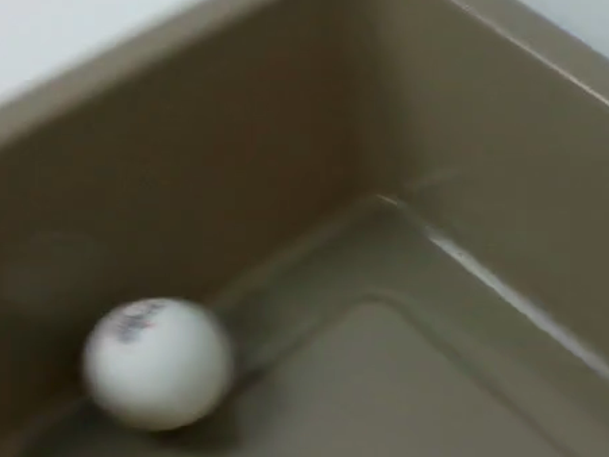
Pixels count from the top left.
Measured in 3D, the distance from the spot at pixel column 415, row 141 to the spot at pixel column 78, row 6 is 0.170 m.
In camera coordinates, the spot at pixel column 262, row 42 has a depth of 0.389 m.
The camera is separated from the spot at pixel column 328, row 396 by 0.389 m.
